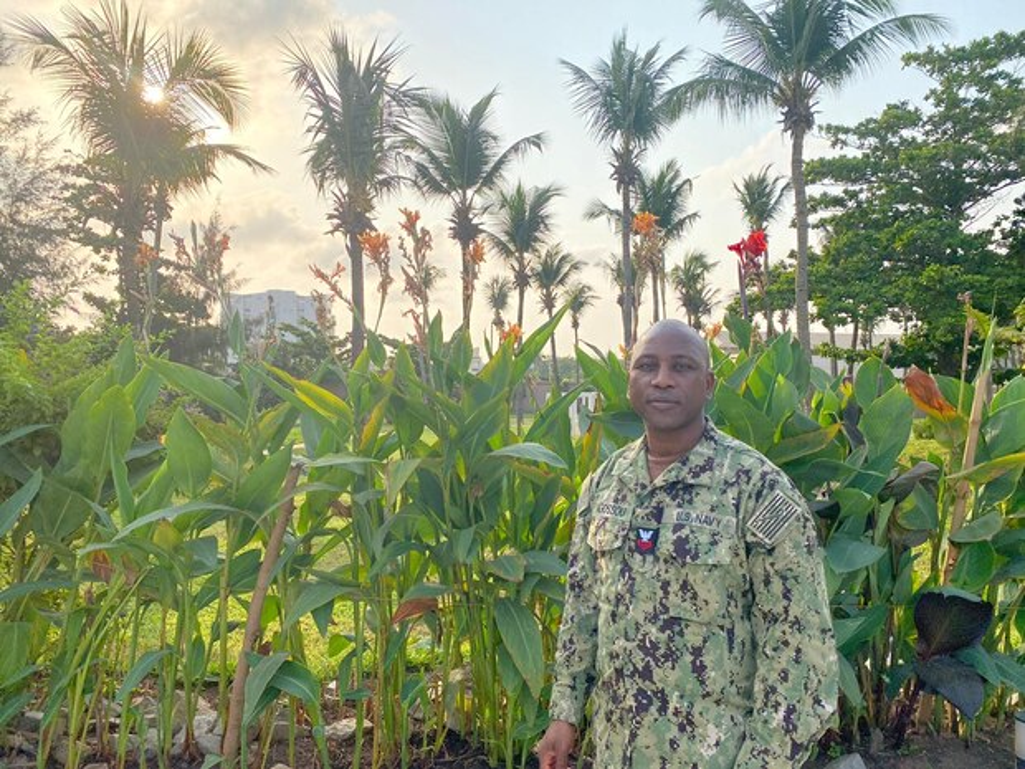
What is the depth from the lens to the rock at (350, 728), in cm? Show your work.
Edge pixels: (325, 737), (371, 722)
Physical size across the view ≈ 15.1 cm
Apparent size = √((371 − 325)² + (737 − 722)²) = 48 px
Focal length ≈ 820 px
Depth = focal length × physical size ÷ apparent size = 820 × 15.1 ÷ 48 = 258.0 cm
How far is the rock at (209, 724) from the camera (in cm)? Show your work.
Edge pixels: (193, 722), (221, 722)
Physical size across the view ≈ 8.2 cm
Apparent size = 221 − 193 = 28 px
Depth = focal length × physical size ÷ apparent size = 820 × 8.2 ÷ 28 = 240.1 cm
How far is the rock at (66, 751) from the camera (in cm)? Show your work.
Edge pixels: (52, 746), (86, 758)
Physical size across the view ≈ 10.3 cm
Apparent size = √((86 − 52)² + (758 − 746)²) = 36 px
Depth = focal length × physical size ÷ apparent size = 820 × 10.3 ÷ 36 = 234.6 cm
